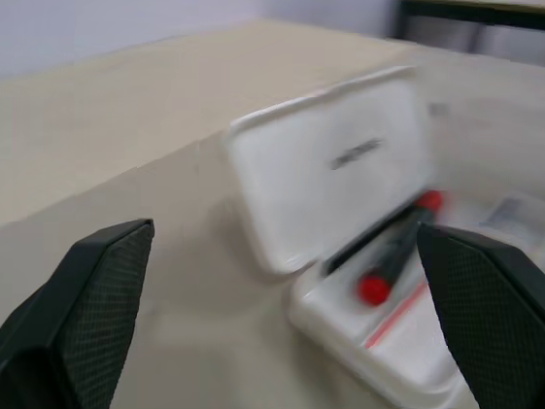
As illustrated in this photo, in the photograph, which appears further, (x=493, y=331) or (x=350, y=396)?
(x=350, y=396)

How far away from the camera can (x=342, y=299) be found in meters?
0.194

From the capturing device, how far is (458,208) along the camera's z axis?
0.877 feet

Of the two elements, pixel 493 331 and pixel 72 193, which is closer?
pixel 493 331

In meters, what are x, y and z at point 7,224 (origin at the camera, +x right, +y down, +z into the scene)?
(-0.189, 0.015, 0.263)

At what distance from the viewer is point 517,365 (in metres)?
0.065

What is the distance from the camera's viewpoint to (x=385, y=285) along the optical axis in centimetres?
19.5

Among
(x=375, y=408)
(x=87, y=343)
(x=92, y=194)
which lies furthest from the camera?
(x=92, y=194)

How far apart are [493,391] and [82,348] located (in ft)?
0.242

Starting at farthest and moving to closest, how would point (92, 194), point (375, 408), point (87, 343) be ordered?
point (92, 194) > point (375, 408) > point (87, 343)

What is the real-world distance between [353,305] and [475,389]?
0.116 meters

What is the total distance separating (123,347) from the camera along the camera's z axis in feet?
0.258

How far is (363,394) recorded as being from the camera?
16.2 centimetres

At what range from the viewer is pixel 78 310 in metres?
0.060

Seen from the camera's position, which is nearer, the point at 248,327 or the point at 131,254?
the point at 131,254

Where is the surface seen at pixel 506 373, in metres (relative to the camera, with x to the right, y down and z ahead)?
(0.041, 0.030, 0.067)

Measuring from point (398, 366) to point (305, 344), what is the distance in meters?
0.043

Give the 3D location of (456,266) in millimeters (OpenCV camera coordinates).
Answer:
(40, 14, 84)

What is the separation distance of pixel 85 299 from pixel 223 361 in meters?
0.124

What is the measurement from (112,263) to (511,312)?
0.239 feet

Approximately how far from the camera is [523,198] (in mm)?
284

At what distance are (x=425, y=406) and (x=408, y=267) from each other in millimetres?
80

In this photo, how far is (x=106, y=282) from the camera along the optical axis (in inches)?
2.77
